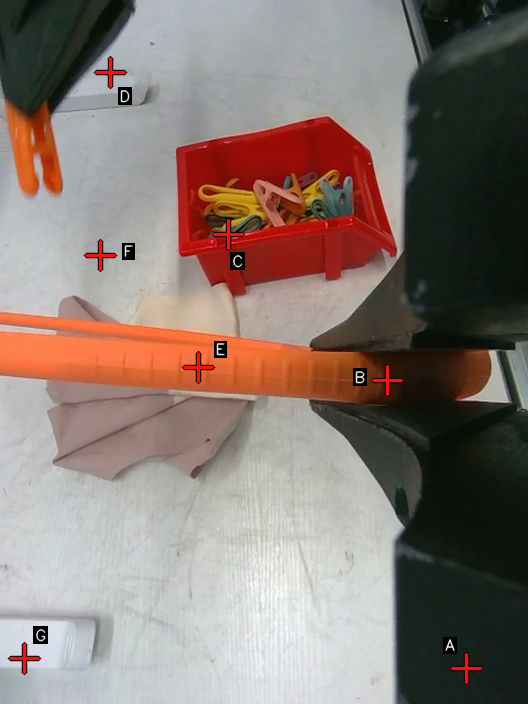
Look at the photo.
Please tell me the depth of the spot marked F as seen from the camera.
It's roughly 18.0 inches from the lens.
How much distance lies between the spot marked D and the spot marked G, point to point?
approx 25.8 inches
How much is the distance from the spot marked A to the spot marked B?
2.9 inches
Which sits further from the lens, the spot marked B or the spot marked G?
The spot marked G is deeper.
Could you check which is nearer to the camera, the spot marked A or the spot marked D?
The nearer one is the spot marked A.
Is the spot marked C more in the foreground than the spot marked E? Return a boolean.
false
